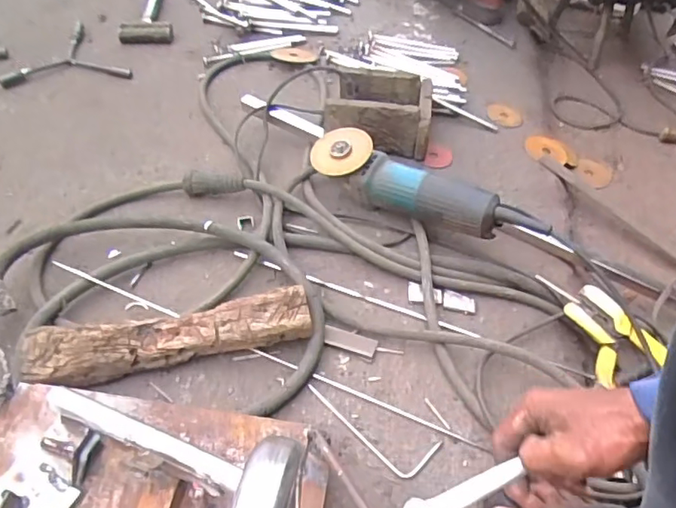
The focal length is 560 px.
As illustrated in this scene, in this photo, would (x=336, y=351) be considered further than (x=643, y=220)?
No

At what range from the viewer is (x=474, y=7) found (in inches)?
47.78

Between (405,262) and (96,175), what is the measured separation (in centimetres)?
47.0

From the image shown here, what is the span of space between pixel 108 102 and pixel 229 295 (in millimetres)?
493

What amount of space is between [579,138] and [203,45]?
731 mm

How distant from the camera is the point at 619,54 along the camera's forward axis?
1.235 metres

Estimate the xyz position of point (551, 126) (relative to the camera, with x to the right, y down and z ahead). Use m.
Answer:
(0.392, -0.234, 1.022)

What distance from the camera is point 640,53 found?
4.109 ft

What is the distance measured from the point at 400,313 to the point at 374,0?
87.9cm

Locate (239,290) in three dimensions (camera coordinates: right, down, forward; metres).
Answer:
(-0.120, 0.045, 0.677)

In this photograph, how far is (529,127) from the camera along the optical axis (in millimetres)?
983

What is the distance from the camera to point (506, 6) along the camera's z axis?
1.238 metres

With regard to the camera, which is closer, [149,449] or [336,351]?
[149,449]

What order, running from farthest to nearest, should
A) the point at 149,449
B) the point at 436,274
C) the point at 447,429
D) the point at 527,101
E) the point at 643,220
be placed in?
the point at 527,101 → the point at 643,220 → the point at 436,274 → the point at 447,429 → the point at 149,449

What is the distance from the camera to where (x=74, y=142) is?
2.831 feet

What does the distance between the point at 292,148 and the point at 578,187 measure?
1.566ft

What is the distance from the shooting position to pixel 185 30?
112.5 centimetres

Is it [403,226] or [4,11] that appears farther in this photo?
[4,11]

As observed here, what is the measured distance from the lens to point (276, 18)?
113.8cm

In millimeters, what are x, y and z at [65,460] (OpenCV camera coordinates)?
(-226, 171, 459)

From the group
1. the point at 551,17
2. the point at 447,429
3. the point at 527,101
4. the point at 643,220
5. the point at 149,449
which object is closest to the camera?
the point at 149,449

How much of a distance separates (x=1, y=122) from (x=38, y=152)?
0.409ft

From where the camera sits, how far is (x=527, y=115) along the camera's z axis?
100.2 centimetres
